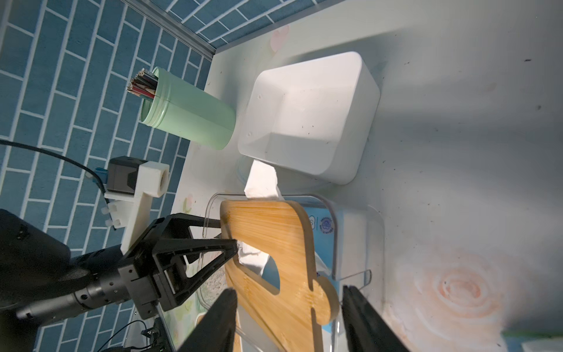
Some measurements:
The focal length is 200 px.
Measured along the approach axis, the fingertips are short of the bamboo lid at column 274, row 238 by 5.6 centimeters.
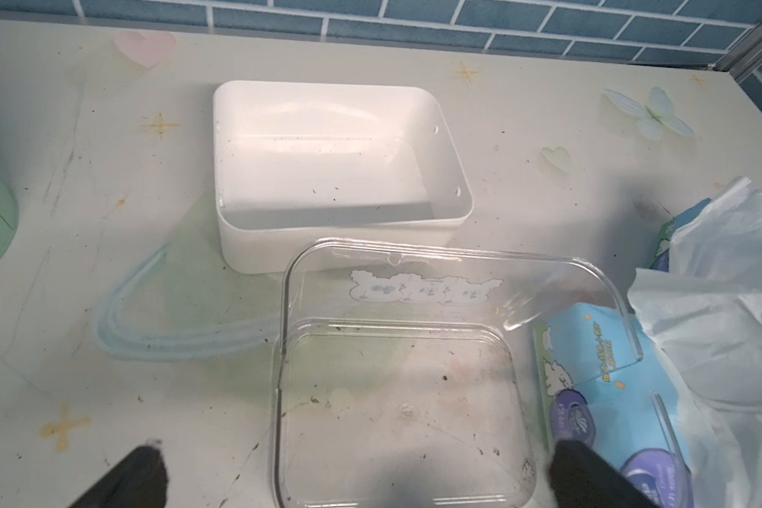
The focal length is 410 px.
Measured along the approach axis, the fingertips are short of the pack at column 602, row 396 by 10.5 centimeters.
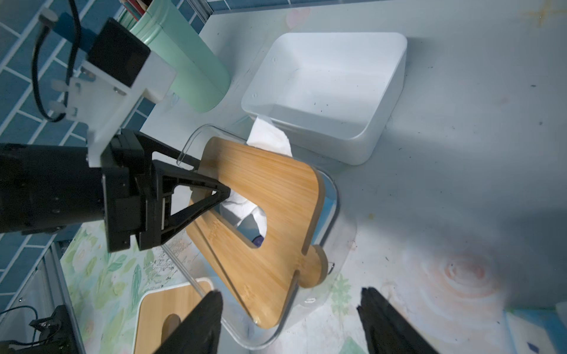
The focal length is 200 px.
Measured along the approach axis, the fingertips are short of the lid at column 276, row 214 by 5.6 centimeters.
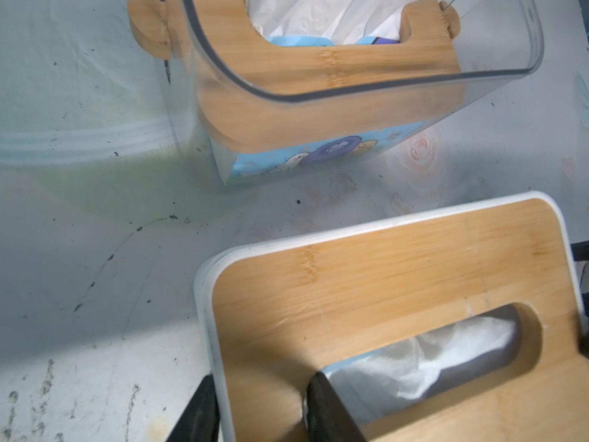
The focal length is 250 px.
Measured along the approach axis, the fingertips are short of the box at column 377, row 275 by 1.8 centimeters.
